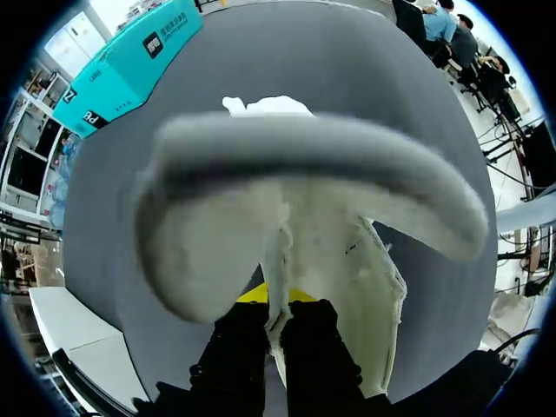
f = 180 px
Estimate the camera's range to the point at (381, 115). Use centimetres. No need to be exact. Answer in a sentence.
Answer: Along the camera's viewing axis, the point at (381, 115) is 20 cm out.
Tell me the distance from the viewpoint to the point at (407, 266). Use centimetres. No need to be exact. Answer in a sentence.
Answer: The point at (407, 266) lies at roughly 16 cm from the camera.
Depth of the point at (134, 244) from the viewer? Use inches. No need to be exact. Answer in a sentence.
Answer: The distance from the camera to the point at (134, 244) is 7 in.
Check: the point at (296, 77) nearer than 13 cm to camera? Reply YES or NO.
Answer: NO.
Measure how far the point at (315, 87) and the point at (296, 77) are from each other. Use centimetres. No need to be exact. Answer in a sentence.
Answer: The point at (315, 87) and the point at (296, 77) sit about 3 cm from each other.
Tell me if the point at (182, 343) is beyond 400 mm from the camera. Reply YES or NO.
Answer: NO.
